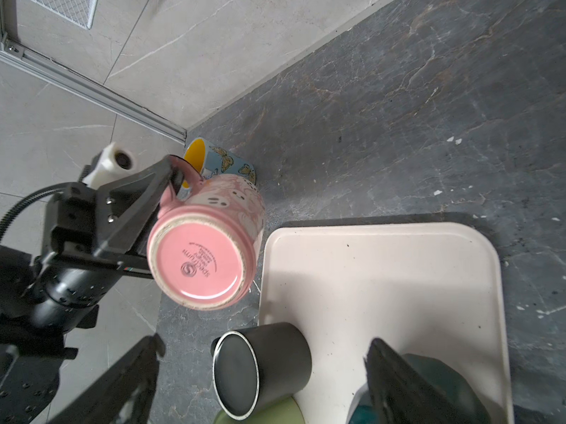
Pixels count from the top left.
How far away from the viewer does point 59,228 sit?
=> 17.1 centimetres
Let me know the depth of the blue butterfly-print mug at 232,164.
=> 40.4 centimetres
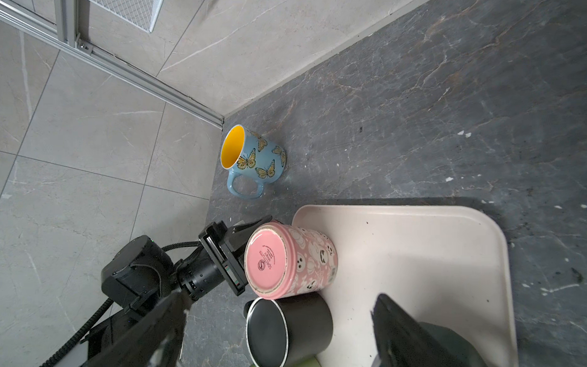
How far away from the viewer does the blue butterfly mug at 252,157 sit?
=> 39.2 centimetres
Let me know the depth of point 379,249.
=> 29.0 centimetres
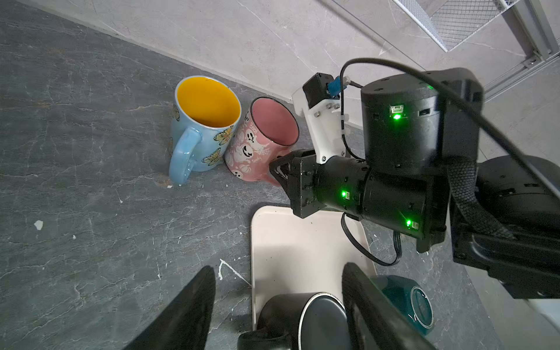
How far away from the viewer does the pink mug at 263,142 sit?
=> 27.6 centimetres
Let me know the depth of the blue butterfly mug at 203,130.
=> 23.8 centimetres
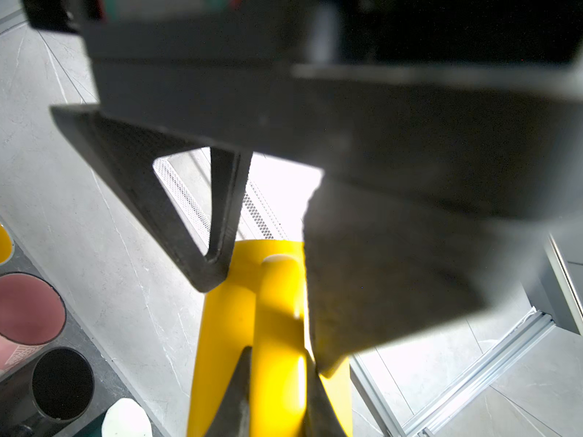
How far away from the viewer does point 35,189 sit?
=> 44.6 centimetres
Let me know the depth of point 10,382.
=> 24.1 centimetres
